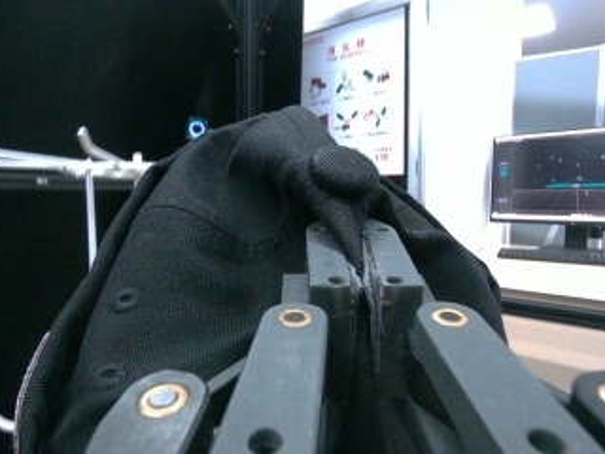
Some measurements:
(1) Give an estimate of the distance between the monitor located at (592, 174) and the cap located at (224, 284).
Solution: Roughly 168.7 centimetres.
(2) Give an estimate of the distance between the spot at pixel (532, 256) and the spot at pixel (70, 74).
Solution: Roughly 151.8 centimetres.
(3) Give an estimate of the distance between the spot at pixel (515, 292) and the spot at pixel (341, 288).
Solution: Roughly 115.3 centimetres.
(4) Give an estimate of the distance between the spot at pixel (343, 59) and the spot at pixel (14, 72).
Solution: Roughly 110.7 centimetres.
